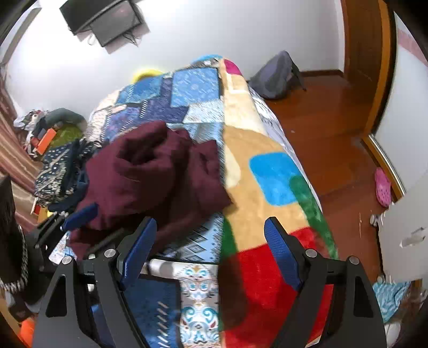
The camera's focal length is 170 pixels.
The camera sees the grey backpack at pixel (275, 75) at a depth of 105.7 centimetres.
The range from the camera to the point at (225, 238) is 20.6 centimetres.
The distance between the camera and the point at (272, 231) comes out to 9.6 centimetres.
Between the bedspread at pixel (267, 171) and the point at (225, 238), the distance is 13.2 centimetres.
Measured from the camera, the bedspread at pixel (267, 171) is 26.4 centimetres away.
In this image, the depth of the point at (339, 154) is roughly 78.8 centimetres.
